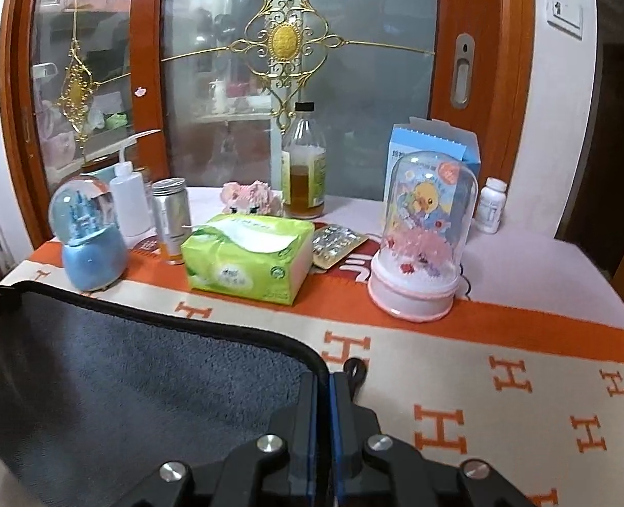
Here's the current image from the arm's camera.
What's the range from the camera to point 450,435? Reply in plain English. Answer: It's about 20.6 cm away.
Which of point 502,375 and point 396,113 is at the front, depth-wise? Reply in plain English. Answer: It looks like point 502,375 is nearer.
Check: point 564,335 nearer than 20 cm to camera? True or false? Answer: False.
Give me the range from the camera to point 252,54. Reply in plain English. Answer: The camera is 57.0 cm from point 252,54.
